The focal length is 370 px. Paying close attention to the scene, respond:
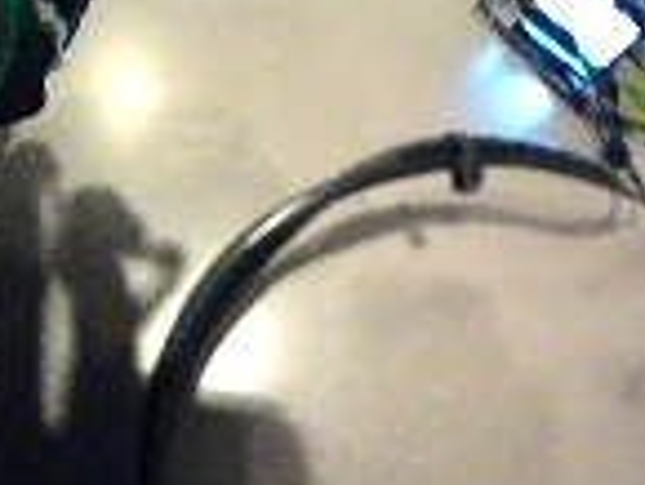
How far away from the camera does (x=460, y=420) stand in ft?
0.295

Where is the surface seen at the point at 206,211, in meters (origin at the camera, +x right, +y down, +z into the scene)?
(-0.029, -0.007, 0.089)

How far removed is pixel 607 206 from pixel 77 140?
26.3 centimetres

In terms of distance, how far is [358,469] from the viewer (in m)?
0.076

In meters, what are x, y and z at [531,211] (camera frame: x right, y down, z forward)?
(0.093, -0.013, 0.144)

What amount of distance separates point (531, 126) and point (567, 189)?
0.042 m

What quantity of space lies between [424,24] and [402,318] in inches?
6.92

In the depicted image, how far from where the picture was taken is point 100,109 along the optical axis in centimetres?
9.0

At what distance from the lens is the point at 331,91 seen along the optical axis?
0.125 metres

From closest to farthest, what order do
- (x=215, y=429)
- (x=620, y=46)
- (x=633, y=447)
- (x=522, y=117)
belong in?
(x=215, y=429), (x=633, y=447), (x=522, y=117), (x=620, y=46)

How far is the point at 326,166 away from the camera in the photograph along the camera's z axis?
4.27 inches

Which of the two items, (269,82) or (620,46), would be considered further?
(620,46)

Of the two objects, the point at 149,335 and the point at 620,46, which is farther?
the point at 620,46

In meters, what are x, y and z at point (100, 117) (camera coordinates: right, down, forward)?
(-0.065, -0.034, 0.088)

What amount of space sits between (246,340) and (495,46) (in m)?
0.247

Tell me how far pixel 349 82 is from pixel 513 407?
130 mm

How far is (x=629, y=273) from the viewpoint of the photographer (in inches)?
6.24

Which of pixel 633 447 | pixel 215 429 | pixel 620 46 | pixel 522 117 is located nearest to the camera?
pixel 215 429

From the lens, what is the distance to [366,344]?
9.2 cm

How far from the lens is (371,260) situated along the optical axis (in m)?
0.104

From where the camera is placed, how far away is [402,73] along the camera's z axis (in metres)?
0.148

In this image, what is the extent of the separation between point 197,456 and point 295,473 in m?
0.022
